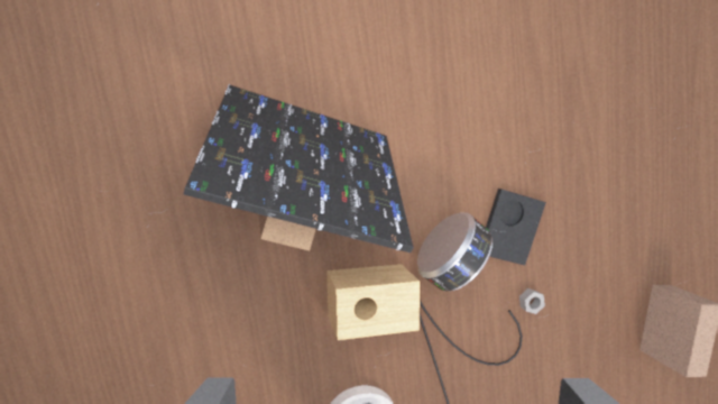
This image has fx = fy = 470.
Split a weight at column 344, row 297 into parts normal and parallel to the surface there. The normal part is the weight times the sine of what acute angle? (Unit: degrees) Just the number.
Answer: 90
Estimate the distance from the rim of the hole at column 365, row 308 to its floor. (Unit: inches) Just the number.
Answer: 2
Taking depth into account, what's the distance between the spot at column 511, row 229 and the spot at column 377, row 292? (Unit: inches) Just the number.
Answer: 8
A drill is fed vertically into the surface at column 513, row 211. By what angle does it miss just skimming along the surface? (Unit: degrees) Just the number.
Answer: 90
